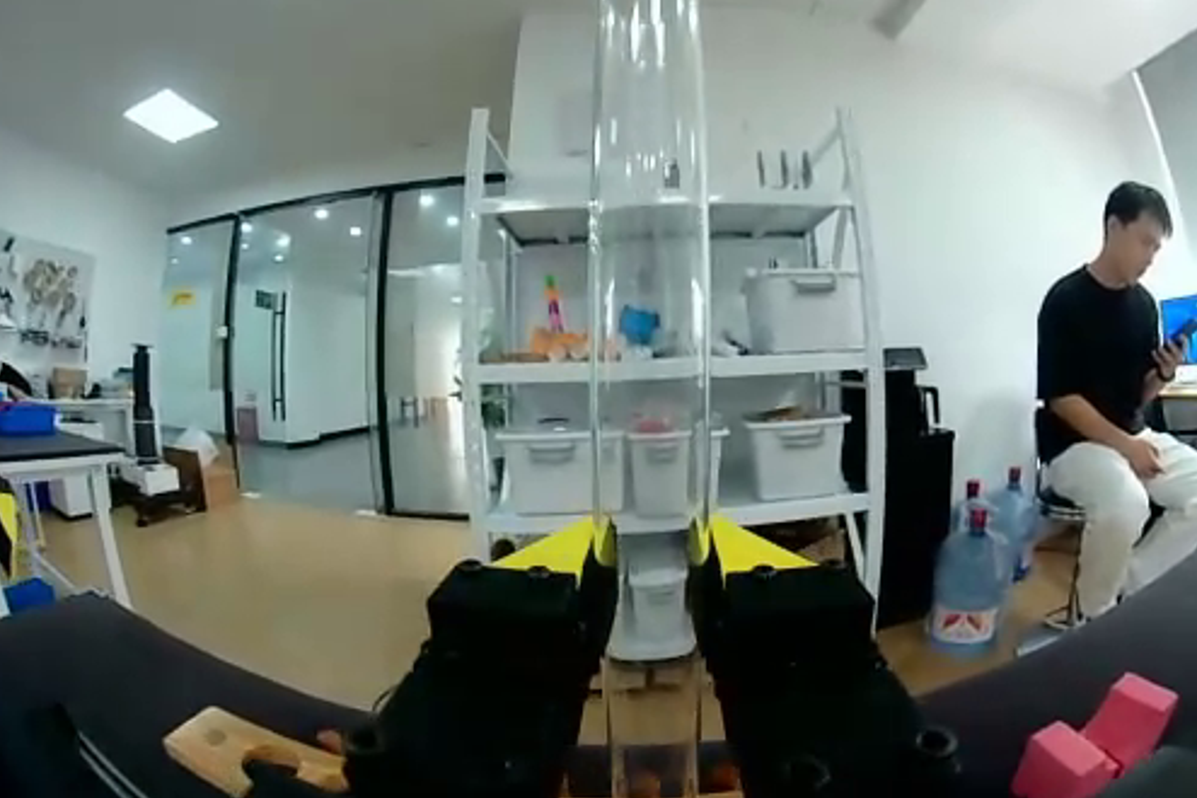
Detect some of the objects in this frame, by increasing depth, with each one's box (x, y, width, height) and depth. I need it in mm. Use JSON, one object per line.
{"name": "white storage bin", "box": [626, 428, 102, 89], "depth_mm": 97}
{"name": "blue water jug", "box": [929, 503, 82, 155], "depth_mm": 1202}
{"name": "white storage bin", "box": [496, 428, 128, 87], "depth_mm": 1287}
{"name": "white metal shelf", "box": [484, 491, 387, 43], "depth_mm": 1325}
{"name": "white metal shelf", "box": [476, 351, 390, 33], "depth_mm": 1350}
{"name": "white storage bin", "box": [745, 414, 104, 87], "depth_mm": 1361}
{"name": "white storage bin", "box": [745, 268, 118, 85], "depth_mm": 1382}
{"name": "blue water jug", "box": [987, 467, 50, 113], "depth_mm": 1531}
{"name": "white metal shelf", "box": [479, 189, 375, 55], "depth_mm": 1548}

